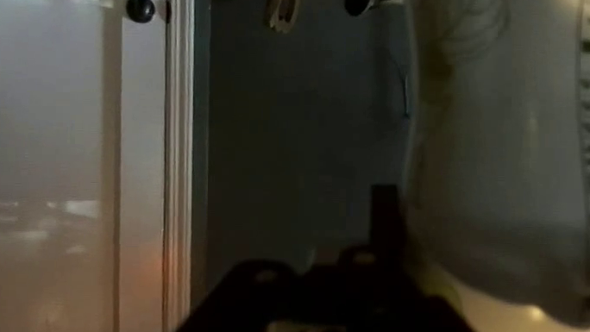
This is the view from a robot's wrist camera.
**Camera-to-point (426, 99) range? Answer in centimetres. Number only.**
13

**Tell me the distance from the camera to point (12, 245). Answer in centimetres. Number only.**
159

**Point (297, 256) further away than point (197, 210)?**
Yes.

**Tell me how far into the scene point (195, 273) sits, measured from the camera. Answer in centimetres. Number only.**
183

**Please report the distance between the lens and point (97, 245). Answer in centimetres. Number only.**
166

